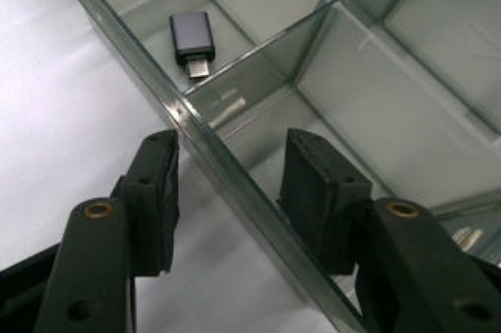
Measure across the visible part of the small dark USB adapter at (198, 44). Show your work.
Actual size ~ 1.3 cm
Opposite edges: (175, 48), (212, 42)
Size in the image = sqrt((212 - 175)**2 + (48 - 42)**2) = 37 px
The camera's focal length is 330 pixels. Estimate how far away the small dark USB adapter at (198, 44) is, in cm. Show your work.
Depth = focal length * actual size / size in the image = 330 * 1.3 / 37 = 11.6 cm
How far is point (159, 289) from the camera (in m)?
0.100
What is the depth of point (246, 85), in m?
0.096
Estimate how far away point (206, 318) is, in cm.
9.8
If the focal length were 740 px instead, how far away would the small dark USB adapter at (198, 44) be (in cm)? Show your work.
Depth = focal length * actual size / size in the image = 740 * 1.3 / 37 = 26.0 cm
